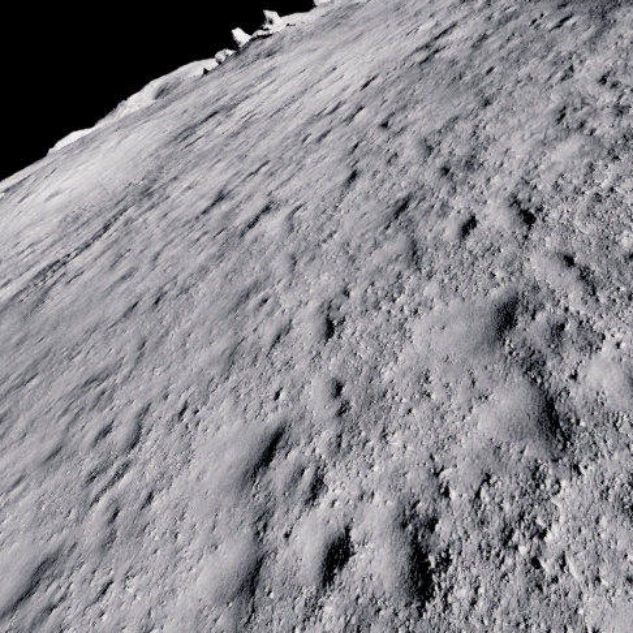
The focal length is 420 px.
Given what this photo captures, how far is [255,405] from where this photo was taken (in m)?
7.31

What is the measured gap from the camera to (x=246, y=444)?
22.5 ft

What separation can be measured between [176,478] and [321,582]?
315 cm

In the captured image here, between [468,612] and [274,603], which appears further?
[274,603]

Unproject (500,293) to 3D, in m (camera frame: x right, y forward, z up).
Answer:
(2.92, 6.33, 0.37)

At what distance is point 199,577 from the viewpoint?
5763 mm

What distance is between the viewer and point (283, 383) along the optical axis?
7.34m

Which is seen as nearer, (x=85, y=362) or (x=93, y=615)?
(x=93, y=615)

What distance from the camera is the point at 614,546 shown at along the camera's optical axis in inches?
150

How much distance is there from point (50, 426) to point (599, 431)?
10517mm

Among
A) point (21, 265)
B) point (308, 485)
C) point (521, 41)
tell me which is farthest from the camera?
point (21, 265)

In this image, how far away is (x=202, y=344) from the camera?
30.4 ft

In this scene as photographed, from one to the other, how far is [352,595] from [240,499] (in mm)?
2162

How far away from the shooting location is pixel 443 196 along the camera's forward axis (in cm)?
873

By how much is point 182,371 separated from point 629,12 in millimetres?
14717

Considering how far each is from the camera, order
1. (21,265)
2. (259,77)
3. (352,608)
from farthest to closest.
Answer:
(259,77), (21,265), (352,608)

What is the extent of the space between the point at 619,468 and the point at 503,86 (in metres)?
10.4

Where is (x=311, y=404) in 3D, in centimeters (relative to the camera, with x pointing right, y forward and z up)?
(-4, 673, -138)

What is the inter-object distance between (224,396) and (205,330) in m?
2.25

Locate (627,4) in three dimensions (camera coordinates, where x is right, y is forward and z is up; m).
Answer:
(8.77, 10.53, 8.82)

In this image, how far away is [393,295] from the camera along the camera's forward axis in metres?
7.46

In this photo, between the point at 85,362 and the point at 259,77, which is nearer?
the point at 85,362

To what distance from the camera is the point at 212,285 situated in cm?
1077
